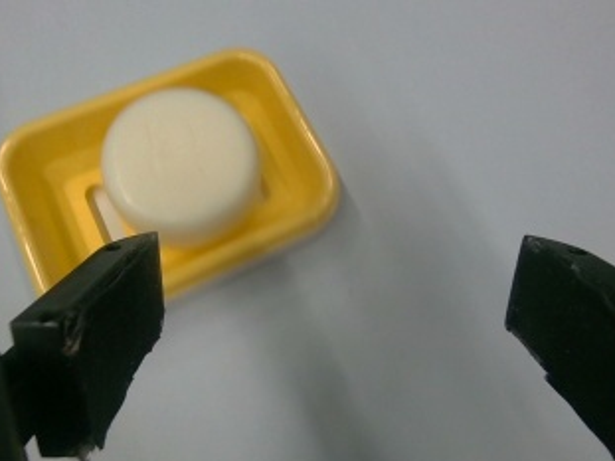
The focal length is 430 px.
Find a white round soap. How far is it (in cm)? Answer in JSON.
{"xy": [180, 167], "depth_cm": 16.8}
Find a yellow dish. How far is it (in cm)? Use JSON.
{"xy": [60, 214], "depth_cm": 19.3}
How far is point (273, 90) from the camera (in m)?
0.197
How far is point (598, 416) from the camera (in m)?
0.070
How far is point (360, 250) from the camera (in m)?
0.216
